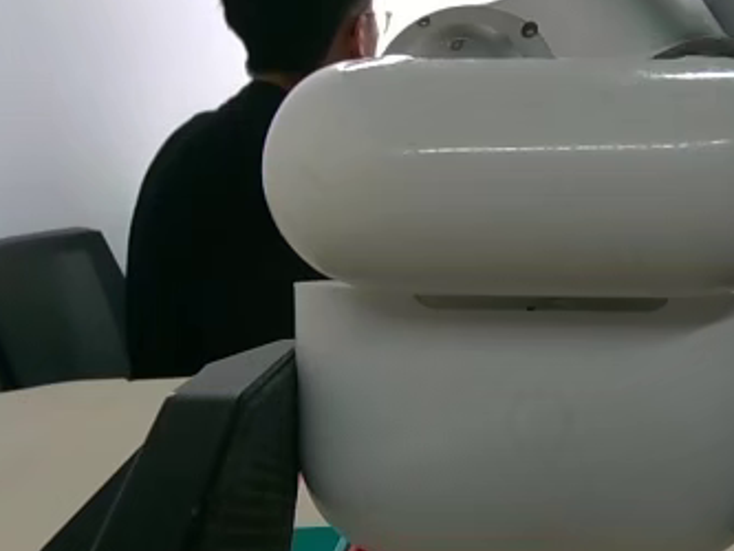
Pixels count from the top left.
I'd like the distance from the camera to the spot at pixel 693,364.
0.081m
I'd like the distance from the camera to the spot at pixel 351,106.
0.084m
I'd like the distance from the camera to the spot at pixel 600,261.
0.078m
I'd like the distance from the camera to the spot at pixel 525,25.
0.238m
